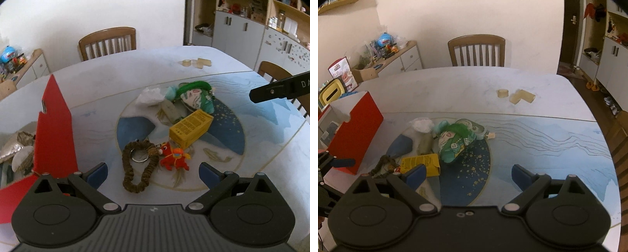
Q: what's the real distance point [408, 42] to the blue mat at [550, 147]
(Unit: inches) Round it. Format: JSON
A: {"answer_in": 53}
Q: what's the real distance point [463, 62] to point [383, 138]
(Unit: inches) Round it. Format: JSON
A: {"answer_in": 39}
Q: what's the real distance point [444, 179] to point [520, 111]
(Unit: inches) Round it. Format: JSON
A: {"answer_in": 10}
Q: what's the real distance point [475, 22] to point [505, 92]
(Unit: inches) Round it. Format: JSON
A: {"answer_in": 36}
